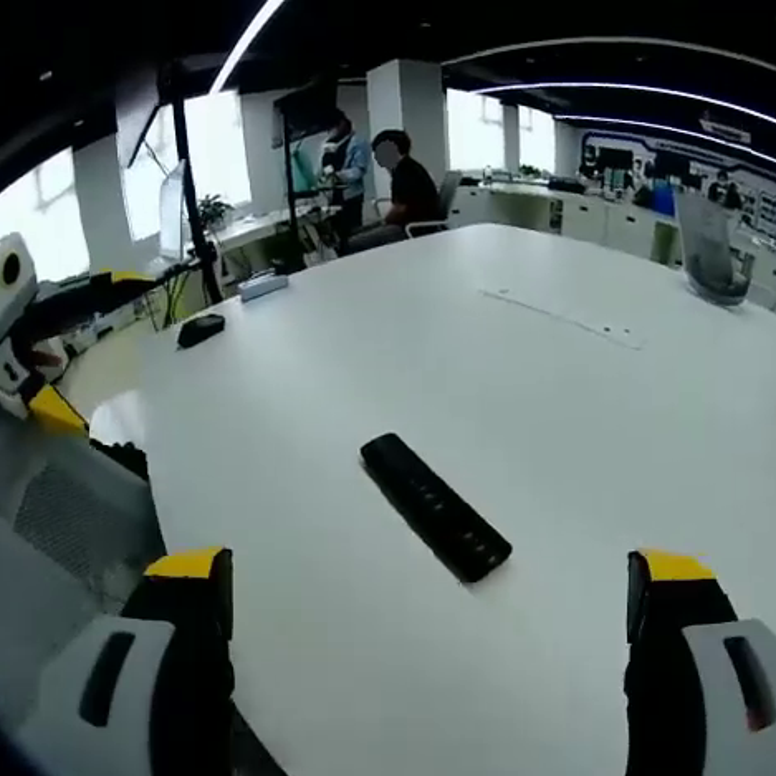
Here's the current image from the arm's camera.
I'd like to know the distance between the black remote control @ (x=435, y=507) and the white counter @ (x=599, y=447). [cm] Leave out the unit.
16.5
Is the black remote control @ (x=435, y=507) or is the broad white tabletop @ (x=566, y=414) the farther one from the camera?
broad white tabletop
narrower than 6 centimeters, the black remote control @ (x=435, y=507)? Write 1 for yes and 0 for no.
1
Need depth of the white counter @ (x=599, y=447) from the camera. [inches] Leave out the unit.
11.6
